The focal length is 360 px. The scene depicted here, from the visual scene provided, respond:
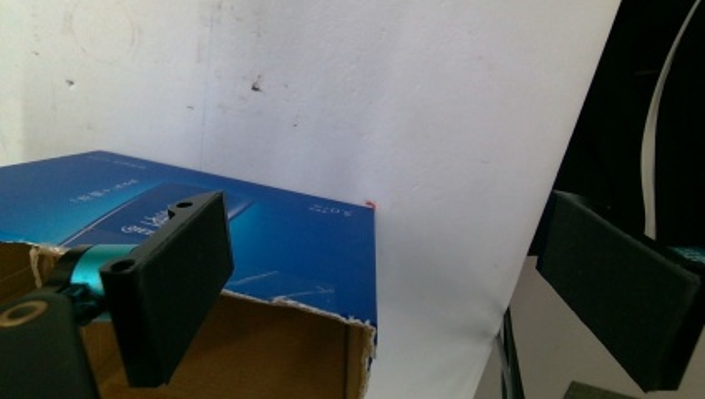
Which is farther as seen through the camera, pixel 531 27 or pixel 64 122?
pixel 64 122

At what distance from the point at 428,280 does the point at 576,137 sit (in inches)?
9.02

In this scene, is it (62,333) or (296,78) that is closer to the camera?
(62,333)

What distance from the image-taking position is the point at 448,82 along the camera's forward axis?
0.285 metres

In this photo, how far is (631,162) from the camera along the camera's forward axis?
384 millimetres

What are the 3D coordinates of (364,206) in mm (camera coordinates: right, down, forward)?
(11, 6, 314)

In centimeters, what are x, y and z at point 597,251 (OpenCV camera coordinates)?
(5.6, 1.2, 8.1)

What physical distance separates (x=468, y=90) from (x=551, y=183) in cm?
10.8

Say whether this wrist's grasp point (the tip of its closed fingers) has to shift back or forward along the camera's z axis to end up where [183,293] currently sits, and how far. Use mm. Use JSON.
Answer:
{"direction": "back", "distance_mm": 36}

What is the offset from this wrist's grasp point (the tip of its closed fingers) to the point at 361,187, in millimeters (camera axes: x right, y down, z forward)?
(-2, -18, 198)

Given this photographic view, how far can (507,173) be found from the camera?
0.996ft

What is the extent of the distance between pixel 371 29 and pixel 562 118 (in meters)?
0.169

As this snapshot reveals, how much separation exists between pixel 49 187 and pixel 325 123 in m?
0.188

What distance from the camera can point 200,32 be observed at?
281 mm

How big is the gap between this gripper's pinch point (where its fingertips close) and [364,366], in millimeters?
90

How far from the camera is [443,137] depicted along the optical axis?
297 mm

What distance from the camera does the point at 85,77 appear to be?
0.969 ft

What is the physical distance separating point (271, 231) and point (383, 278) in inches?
5.79

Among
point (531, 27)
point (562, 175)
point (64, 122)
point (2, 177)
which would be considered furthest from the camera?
point (562, 175)

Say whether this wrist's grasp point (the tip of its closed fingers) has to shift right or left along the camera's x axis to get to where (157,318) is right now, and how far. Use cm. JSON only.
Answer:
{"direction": "left", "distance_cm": 4.6}

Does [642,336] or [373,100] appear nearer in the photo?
[642,336]

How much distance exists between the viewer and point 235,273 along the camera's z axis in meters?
0.170

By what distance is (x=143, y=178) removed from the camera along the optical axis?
0.856 feet

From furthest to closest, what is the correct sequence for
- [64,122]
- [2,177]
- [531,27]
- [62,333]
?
[64,122] → [531,27] → [2,177] → [62,333]

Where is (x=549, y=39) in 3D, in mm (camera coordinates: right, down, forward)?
(150, -123, 273)

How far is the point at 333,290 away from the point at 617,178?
0.375m

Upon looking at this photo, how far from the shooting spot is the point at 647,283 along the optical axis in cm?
6.8
